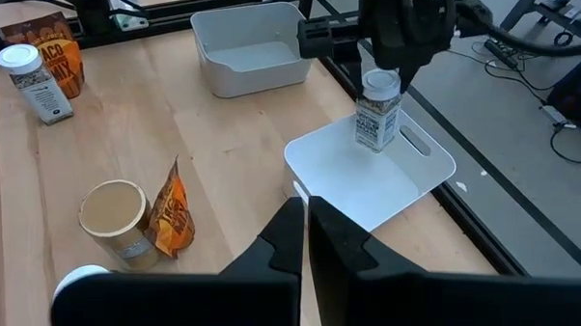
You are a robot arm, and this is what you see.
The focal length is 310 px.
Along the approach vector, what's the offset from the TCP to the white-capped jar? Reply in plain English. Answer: 27.8 centimetres more.
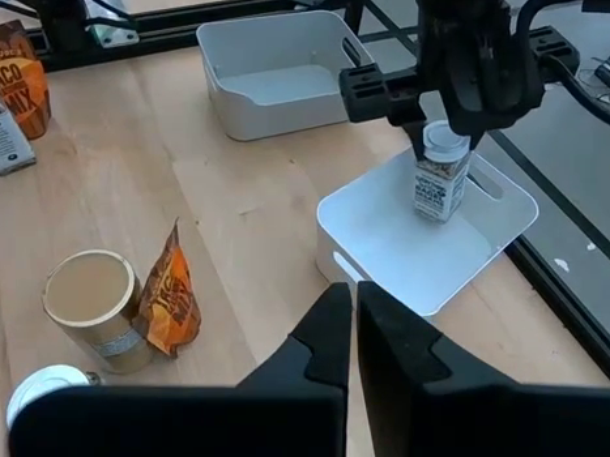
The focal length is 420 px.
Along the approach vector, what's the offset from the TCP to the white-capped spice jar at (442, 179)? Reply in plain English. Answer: 30.6 centimetres more.
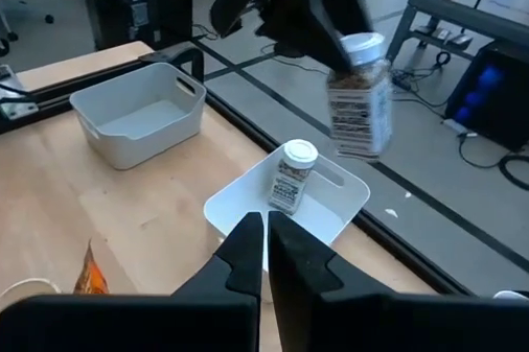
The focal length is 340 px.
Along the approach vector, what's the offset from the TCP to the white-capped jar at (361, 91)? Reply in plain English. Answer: 18.0 centimetres more.
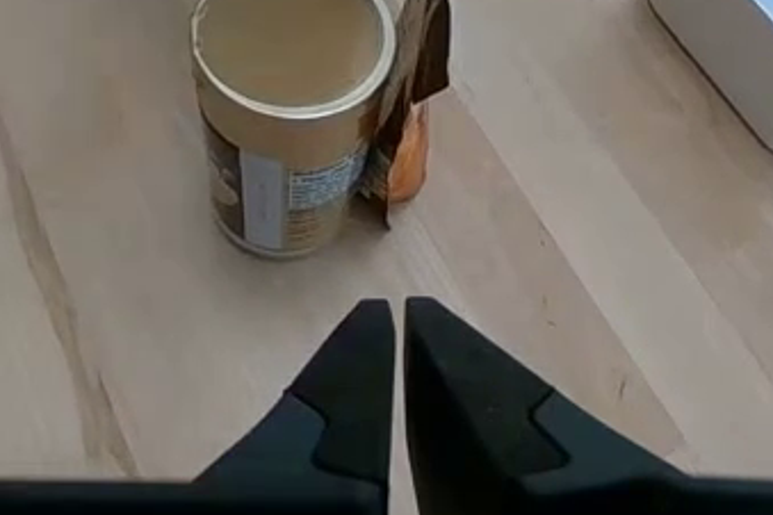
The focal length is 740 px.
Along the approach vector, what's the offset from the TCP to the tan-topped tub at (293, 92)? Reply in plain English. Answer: 10.6 centimetres more.
